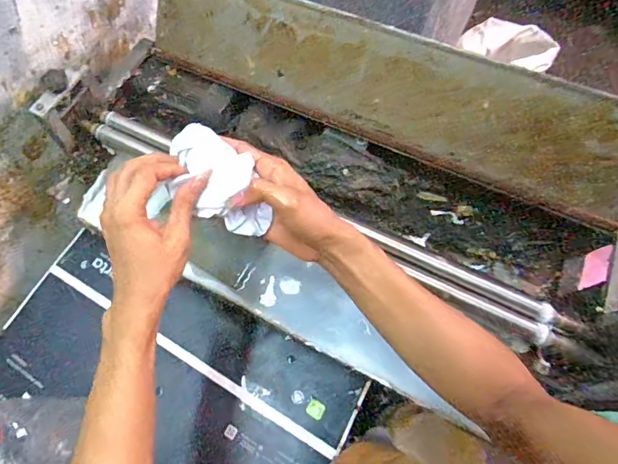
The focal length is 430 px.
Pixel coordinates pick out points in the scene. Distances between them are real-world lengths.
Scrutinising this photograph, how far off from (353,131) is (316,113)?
70 mm

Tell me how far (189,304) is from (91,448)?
460 mm

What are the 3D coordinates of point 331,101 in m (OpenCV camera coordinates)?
(0.035, -0.220, 0.717)

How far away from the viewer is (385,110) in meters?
0.700

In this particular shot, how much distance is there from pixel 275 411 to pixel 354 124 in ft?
1.609

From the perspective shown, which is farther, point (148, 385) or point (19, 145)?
point (19, 145)

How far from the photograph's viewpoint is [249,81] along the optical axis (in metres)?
0.733

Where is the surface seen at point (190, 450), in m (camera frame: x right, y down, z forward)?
(-0.194, 0.345, 0.711)

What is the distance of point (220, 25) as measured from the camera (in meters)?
0.708

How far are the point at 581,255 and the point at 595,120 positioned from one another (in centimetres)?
22.3

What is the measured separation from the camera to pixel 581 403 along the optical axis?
601 millimetres

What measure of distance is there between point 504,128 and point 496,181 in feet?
0.282

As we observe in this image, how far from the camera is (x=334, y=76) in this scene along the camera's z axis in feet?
2.287

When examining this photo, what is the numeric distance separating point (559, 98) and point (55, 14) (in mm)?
805

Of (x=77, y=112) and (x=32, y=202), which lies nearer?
(x=77, y=112)

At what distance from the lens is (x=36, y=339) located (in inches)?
29.73

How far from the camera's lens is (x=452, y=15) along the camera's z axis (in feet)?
4.232

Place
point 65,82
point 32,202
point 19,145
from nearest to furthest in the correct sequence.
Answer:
point 65,82, point 19,145, point 32,202

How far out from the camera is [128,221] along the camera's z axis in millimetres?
331

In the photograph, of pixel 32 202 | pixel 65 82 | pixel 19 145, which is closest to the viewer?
pixel 65 82

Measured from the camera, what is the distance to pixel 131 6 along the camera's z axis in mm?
834

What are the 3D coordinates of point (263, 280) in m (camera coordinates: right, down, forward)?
(-0.083, 0.081, 0.753)

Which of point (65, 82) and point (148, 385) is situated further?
point (65, 82)
